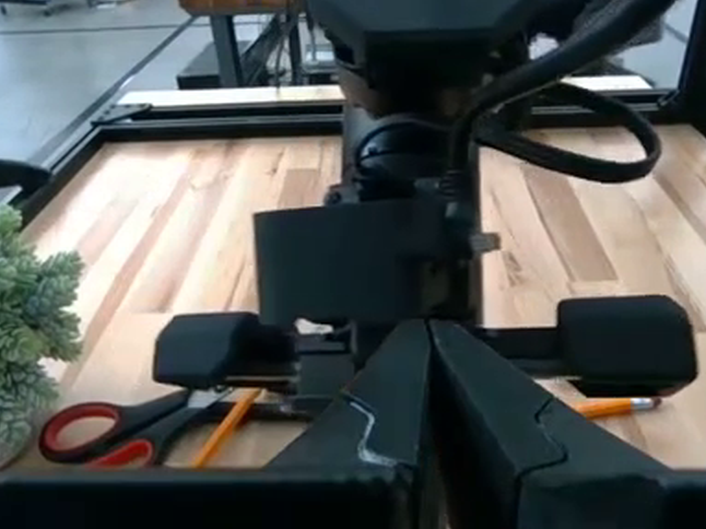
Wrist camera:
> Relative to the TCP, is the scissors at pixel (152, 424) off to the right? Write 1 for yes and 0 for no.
0
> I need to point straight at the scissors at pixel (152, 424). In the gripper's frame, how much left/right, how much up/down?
Go 149mm left and 165mm down.
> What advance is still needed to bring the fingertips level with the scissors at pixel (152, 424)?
Roughly 201mm ahead of the tips.
